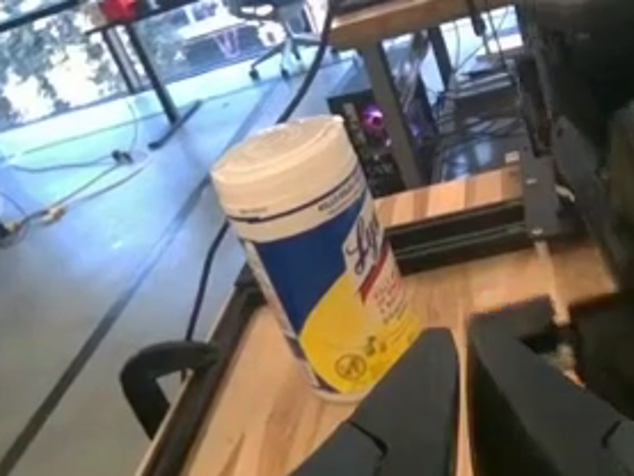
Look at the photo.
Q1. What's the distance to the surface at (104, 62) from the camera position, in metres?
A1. around 5.282 m

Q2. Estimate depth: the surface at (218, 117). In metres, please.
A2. around 4.934 m

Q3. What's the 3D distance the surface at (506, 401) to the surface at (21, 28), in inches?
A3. around 227.6 in

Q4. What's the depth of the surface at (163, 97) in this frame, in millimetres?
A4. around 5075 mm

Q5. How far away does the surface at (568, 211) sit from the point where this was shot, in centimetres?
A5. around 68.6 cm

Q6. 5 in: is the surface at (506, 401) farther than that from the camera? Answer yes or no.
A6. no

